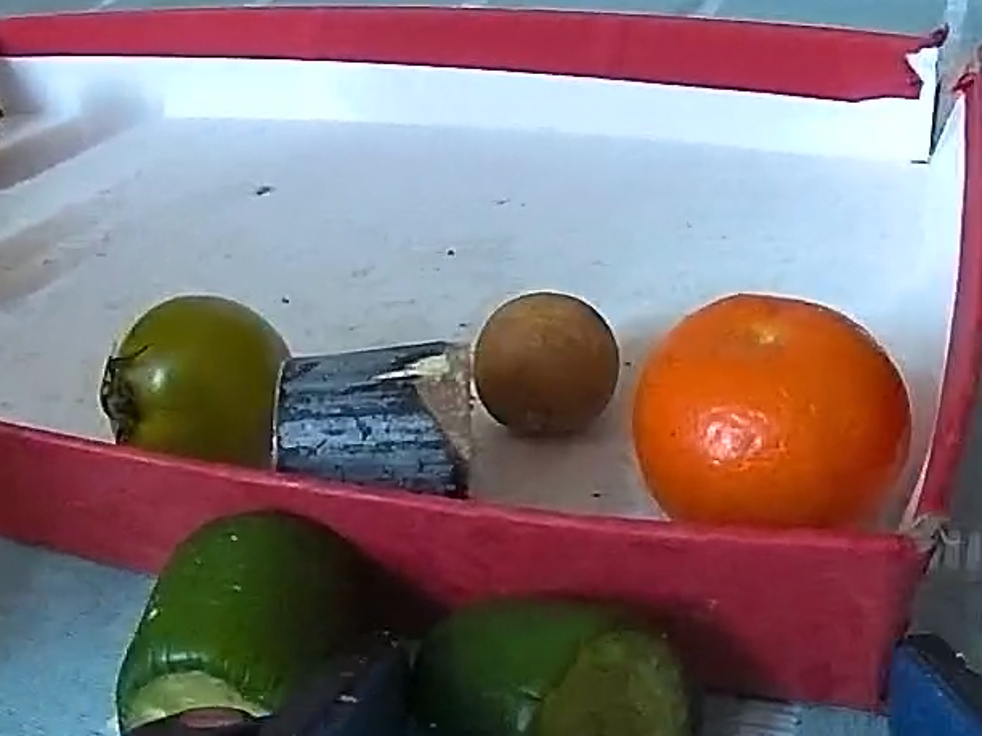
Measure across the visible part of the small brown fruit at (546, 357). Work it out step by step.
Actual span ≈ 2.6 cm
Opposite edges: (546, 292), (546, 438)
Span in pixels = 438 - 292 = 146 px
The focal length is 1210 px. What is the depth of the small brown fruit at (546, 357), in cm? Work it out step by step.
Depth = focal length * actual span / span in pixels = 1210 * 2.6 / 146 = 21.5 cm
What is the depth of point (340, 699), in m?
0.107
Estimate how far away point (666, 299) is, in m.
0.258
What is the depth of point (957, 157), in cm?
27.5
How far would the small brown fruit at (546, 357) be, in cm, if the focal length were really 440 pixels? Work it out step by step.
Depth = focal length * actual span / span in pixels = 440 * 2.6 / 146 = 7.8 cm
